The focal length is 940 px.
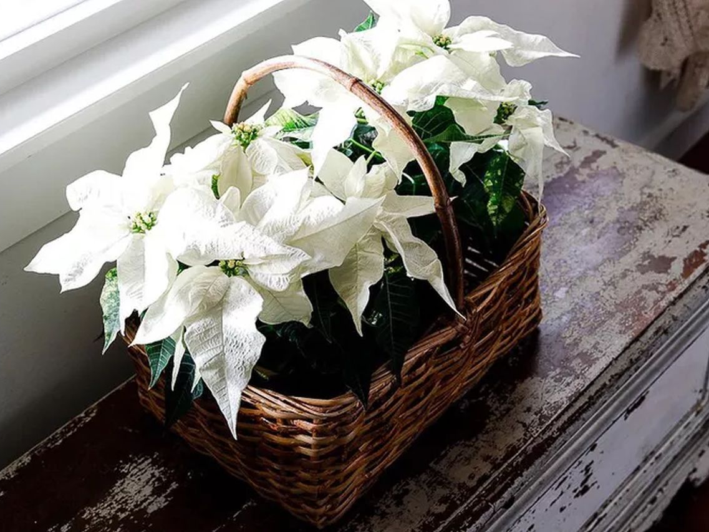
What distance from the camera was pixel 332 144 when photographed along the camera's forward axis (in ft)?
2.31

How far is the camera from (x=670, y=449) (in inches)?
47.7

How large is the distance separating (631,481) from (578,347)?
12.0 inches

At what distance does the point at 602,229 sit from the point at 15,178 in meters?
0.63

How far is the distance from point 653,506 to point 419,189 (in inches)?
27.2

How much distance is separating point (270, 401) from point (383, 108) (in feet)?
0.78

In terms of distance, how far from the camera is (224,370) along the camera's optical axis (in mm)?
645

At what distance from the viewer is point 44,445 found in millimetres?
915

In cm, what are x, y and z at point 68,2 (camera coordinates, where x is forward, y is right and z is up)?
(90, -28, 25)

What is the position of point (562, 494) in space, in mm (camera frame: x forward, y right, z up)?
(990, 219, -242)

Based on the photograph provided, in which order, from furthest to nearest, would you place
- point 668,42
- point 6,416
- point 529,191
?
point 668,42, point 529,191, point 6,416

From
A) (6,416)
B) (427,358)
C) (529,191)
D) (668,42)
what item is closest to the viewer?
(427,358)

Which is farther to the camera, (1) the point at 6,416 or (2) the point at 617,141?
(2) the point at 617,141

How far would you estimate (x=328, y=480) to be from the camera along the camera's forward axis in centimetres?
76

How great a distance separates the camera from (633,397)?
40.6 inches

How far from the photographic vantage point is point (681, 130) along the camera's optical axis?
6.32 feet

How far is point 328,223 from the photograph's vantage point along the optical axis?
2.14 feet

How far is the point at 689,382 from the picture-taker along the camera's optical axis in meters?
1.18

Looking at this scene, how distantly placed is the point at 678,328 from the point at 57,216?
655mm

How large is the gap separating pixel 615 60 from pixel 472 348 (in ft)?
2.98

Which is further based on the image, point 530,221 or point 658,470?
point 658,470

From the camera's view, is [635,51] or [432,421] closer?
[432,421]

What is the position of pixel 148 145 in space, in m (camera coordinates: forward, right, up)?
(0.93, -0.20, 0.12)
